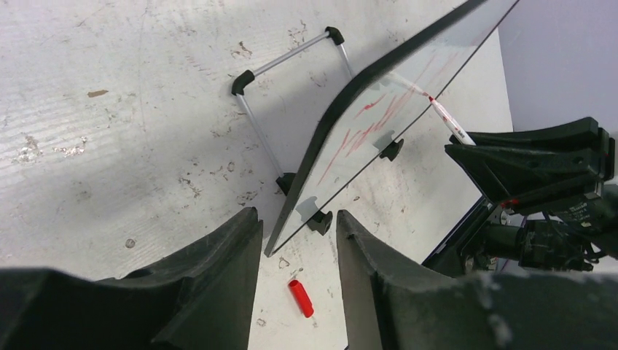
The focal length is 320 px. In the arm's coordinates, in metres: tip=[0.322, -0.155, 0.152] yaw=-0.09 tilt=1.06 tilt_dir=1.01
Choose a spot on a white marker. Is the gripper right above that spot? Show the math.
White marker: at (455, 129)
Spot straight below the gripper: (193, 199)
Gap right in the image ≈ 0.232 m
Gap up in the image ≈ 0.069 m
Image right, in the arm's axes = (cos(yaw), sin(yaw)) = (cos(-0.09), sin(-0.09)) = (0.996, -0.090)
Image up, in the arm's axes = (-sin(yaw), cos(yaw)) = (0.090, 0.996)
Move = gap right * image right + gap up * image up = 0.232 * (0.996, -0.090) + 0.069 * (0.090, 0.996) = (0.237, 0.048) m
New position = tip + move = (0.322, -0.155) + (0.237, 0.048) = (0.559, -0.107) m
Distance to move = sqrt(0.237^2 + 0.048^2) = 0.242 m
Lined up (within 0.02 m)? 0.242 >= 0.02, so no
